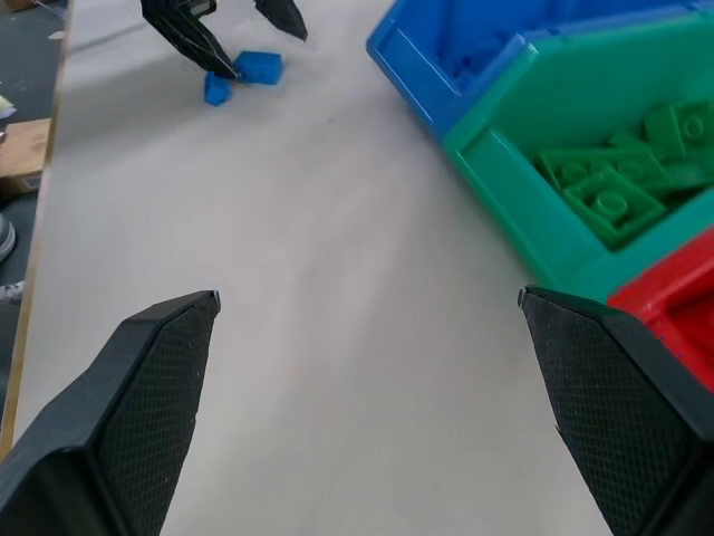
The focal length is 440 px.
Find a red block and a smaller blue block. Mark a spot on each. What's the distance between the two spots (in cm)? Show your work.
Red block: pixel (671, 298), depth ≈ 15.7 cm
Smaller blue block: pixel (259, 67), depth ≈ 31.5 cm
Offset across the image ≈ 23.7 cm
Depth offset = 31.5 - 15.7 = 15.8 cm
Total distance = √(offset across the image² + depth offset²) = √(23.7² + 15.8²) = 28.5 cm
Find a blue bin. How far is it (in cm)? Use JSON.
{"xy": [442, 50], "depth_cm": 30.7}
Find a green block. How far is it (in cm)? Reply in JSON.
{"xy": [618, 211], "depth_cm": 19.6}
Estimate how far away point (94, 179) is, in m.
0.260
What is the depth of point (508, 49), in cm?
21.1
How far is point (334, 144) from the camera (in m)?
0.282
